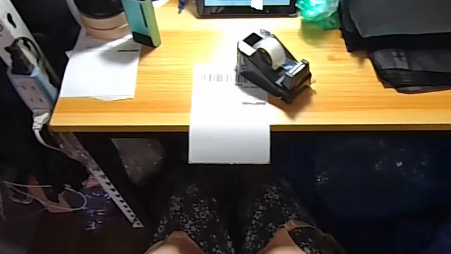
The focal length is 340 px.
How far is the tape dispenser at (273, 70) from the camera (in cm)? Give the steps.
Opposite edges: (238, 41), (303, 90)
Physical size: about 10.8 cm
Apparent size = sqrt((303 - 238)^2 + (90 - 41)^2) = 81 px
Distance = focal length * physical size / apparent size = 340 * 10.8 / 81 = 45.3 cm
